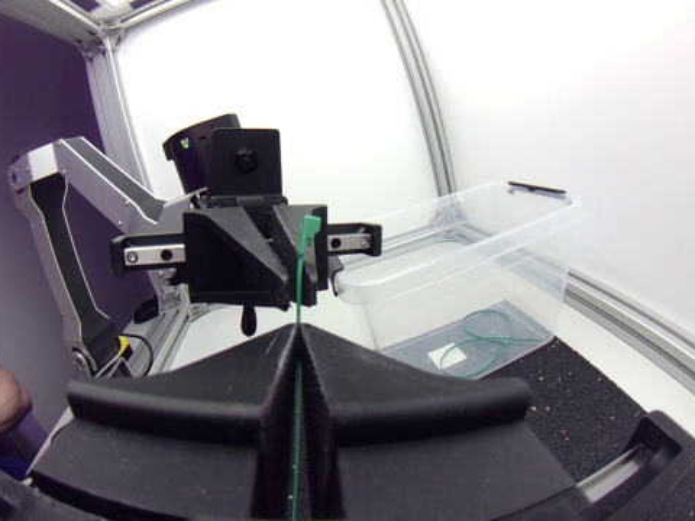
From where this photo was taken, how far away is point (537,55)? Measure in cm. Somewhere near 36.1 centimetres.
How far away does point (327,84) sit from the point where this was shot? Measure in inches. It's about 27.2 inches away.
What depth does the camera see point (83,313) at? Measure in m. Around 0.342 metres.
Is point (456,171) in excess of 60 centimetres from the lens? yes
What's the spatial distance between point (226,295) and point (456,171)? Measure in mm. Best guess: 738 millimetres.
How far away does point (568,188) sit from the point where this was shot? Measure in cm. Depth: 42.2 centimetres.
